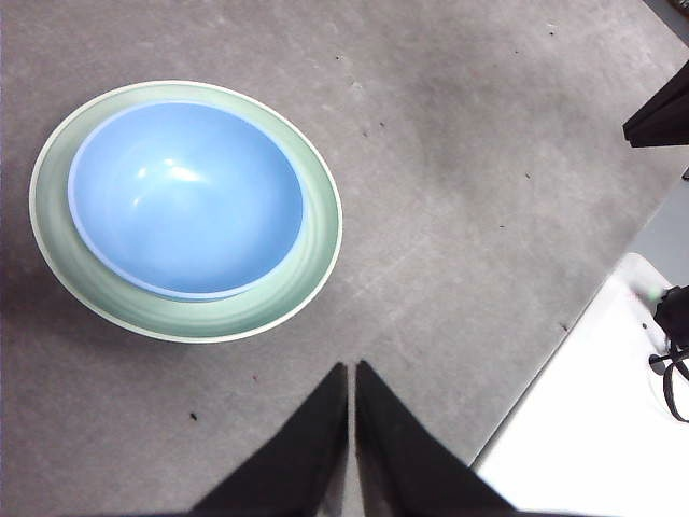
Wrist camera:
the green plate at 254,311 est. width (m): 0.197
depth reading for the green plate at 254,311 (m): 0.319
